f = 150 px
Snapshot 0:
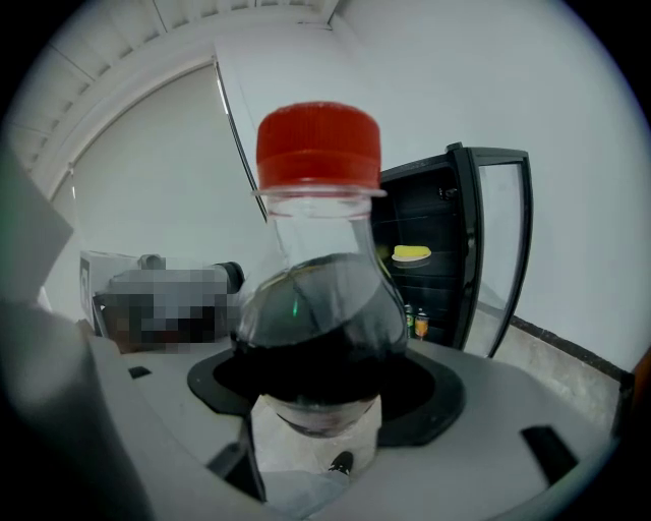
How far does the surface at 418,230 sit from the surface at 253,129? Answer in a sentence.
The segment joining the surface at 253,129 and the surface at 418,230 has a length of 41.5 inches.
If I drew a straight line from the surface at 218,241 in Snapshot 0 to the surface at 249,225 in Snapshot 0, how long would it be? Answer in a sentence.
Measured point to point, the surface at 218,241 in Snapshot 0 and the surface at 249,225 in Snapshot 0 are 9.9 inches apart.
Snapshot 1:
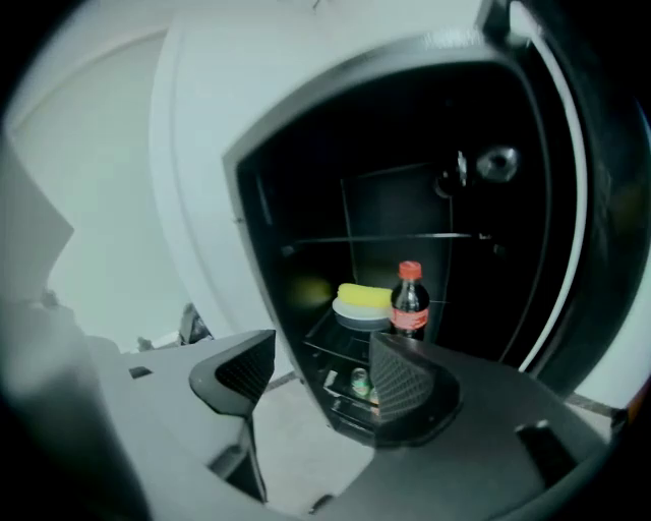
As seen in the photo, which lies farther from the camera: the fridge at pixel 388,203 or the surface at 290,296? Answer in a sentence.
Ranking the fridge at pixel 388,203 and the surface at 290,296 by depth, the farther comes out as the fridge at pixel 388,203.
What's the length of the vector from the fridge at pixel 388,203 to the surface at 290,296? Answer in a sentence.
The fridge at pixel 388,203 and the surface at 290,296 sit about 13.0 inches from each other.
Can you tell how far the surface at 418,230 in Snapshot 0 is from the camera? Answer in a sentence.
Seen from the camera, the surface at 418,230 in Snapshot 0 lies at a depth of 26.9 inches.
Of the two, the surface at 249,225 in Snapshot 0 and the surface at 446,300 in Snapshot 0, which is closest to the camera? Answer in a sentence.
Between the surface at 446,300 in Snapshot 0 and the surface at 249,225 in Snapshot 0, the nearer to the camera turns out to be the surface at 446,300 in Snapshot 0.
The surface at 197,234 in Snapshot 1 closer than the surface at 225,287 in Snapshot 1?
Yes.
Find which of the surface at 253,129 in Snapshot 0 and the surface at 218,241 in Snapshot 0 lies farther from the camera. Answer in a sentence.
Out of the surface at 253,129 in Snapshot 0 and the surface at 218,241 in Snapshot 0, the one further from the camera is the surface at 218,241 in Snapshot 0.
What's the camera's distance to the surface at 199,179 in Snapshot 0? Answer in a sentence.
From the lens, the surface at 199,179 in Snapshot 0 is about 31.1 inches away.
